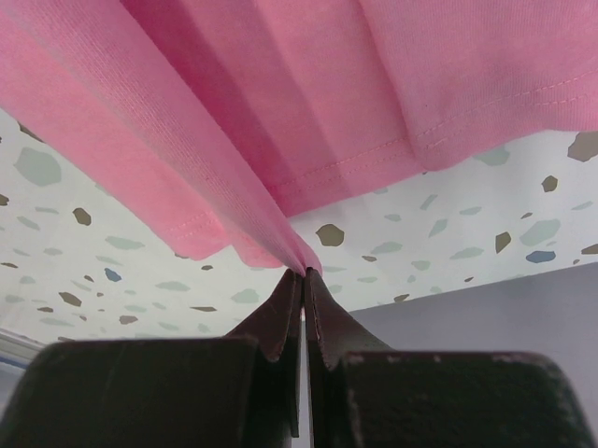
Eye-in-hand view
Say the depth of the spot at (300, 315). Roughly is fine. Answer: 10 centimetres.
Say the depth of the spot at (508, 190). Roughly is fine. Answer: 16 centimetres.
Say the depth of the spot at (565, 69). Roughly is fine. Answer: 11 centimetres.
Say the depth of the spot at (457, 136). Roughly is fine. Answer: 13 centimetres.
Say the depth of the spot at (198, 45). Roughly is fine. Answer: 11 centimetres.
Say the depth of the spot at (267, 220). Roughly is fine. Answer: 12 centimetres.
